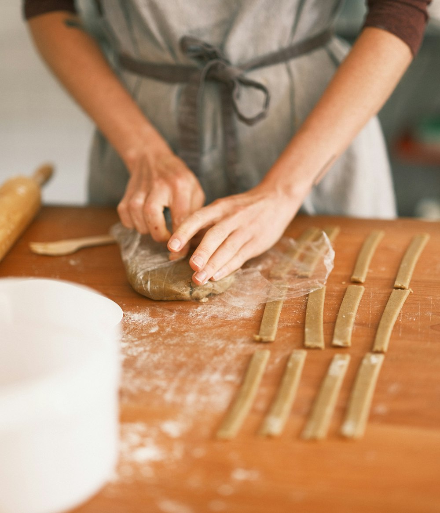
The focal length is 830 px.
At full length, the dough wrapped in plastic at column 161, row 269 measures close to 0.159 m.
Of the dough wrapped in plastic at column 161, row 269 and the apron bow knot at column 223, row 76, the camera is farther from the apron bow knot.
The actual length of the apron bow knot at column 223, row 76 is close to 0.172 m.
